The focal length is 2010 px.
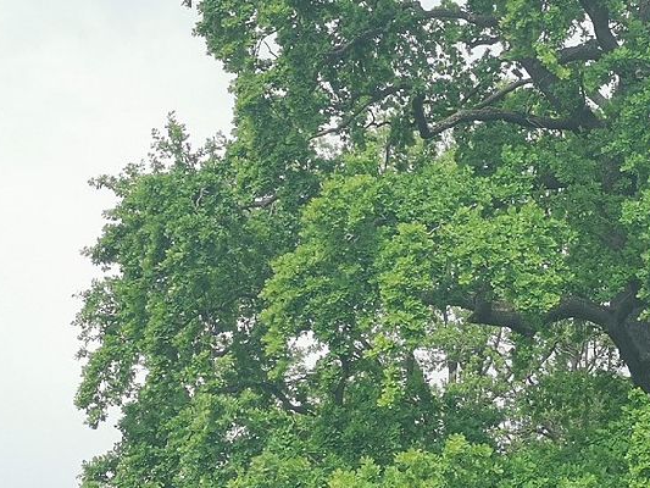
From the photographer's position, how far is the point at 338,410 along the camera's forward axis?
26890 mm

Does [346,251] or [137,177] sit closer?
[346,251]

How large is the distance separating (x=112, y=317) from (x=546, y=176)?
706cm

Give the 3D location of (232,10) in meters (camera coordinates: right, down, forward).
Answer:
(-1.22, -3.12, 27.22)

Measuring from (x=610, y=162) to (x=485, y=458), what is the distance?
187 inches

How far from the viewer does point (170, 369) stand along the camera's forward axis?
91.2 ft

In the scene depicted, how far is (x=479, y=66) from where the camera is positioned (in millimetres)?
28449

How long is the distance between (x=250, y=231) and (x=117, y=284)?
2765 millimetres

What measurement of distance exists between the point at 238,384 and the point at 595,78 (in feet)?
21.2

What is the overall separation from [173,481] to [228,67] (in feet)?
18.7

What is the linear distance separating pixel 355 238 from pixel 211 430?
334 centimetres

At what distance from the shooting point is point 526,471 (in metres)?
24.8

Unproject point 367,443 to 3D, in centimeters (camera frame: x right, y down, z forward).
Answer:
(56, 262, 2654)

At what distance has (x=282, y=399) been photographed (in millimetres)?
29631

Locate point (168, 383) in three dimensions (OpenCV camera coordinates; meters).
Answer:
(-2.09, 1.89, 27.67)

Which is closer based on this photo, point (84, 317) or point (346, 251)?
point (346, 251)

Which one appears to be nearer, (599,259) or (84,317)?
(599,259)

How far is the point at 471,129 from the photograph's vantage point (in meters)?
29.3

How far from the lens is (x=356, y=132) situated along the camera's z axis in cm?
2799

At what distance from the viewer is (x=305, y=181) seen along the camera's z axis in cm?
2758

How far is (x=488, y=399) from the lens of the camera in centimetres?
3437
